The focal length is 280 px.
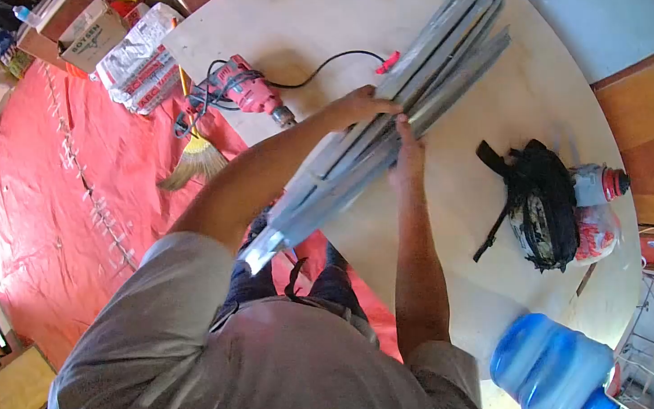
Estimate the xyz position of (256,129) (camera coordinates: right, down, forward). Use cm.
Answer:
(-15.7, -17.0, 60.0)

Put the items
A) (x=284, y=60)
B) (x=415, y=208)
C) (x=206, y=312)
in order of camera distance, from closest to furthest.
(x=206, y=312)
(x=415, y=208)
(x=284, y=60)

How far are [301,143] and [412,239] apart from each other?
0.240 meters

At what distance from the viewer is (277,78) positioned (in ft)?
1.941

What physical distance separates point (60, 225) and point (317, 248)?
1.778 meters

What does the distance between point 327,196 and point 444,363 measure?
34.3 centimetres

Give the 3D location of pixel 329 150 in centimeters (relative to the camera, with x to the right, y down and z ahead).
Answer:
(0.6, -9.9, 50.8)

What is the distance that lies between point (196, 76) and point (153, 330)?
63.5 centimetres

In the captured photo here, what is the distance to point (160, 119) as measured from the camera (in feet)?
4.331

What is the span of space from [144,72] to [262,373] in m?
1.495

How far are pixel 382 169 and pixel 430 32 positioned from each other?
1.057ft

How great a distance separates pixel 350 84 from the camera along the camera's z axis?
0.614 meters

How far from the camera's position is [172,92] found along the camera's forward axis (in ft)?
4.264

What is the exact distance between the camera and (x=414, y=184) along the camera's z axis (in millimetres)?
465

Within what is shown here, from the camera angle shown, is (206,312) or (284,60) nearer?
(206,312)

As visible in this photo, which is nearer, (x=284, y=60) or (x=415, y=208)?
(x=415, y=208)

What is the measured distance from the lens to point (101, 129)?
1.300 metres

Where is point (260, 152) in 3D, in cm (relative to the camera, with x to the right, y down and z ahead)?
(-8.7, -6.8, 35.0)

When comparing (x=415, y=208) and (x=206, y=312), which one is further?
(x=415, y=208)

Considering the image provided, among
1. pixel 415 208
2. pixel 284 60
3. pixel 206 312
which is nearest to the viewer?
pixel 206 312

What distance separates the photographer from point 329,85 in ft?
2.014

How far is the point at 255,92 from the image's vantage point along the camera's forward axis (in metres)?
0.531

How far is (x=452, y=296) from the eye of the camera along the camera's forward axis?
25.13 inches
